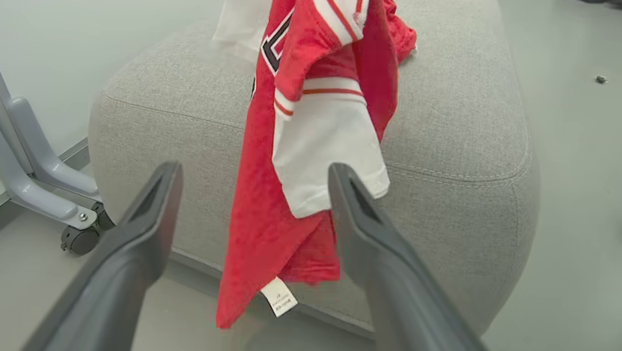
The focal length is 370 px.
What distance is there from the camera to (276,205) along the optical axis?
31.8 cm

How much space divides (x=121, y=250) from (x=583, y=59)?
1.81 m

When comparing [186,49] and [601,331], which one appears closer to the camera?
[186,49]

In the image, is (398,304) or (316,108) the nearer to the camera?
(398,304)

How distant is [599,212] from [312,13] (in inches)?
34.25

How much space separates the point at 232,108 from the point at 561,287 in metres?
0.63

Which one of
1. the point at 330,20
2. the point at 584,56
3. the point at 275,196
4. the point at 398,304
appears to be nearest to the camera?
the point at 398,304

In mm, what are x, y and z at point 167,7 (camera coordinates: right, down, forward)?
(-386, -459, 919)

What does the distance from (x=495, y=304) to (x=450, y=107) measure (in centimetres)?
20.9

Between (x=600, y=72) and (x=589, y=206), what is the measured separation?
812 millimetres

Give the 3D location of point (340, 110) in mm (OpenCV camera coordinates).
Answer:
(22, -49, 277)

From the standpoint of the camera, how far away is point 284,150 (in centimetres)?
27.8

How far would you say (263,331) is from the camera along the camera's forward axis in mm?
559

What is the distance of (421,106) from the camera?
1.321 ft

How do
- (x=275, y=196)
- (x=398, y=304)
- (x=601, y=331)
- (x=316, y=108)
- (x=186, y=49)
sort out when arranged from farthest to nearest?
1. (x=601, y=331)
2. (x=186, y=49)
3. (x=275, y=196)
4. (x=316, y=108)
5. (x=398, y=304)

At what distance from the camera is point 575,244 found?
0.77 m

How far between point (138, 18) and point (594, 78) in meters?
1.48

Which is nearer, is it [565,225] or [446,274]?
[446,274]

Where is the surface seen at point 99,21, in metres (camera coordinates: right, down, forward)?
(-0.460, -0.340, 0.714)

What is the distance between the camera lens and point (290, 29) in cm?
24.4

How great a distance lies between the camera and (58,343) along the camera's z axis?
0.05 metres

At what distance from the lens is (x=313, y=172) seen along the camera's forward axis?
29.2cm

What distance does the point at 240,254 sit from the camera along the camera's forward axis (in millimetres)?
335
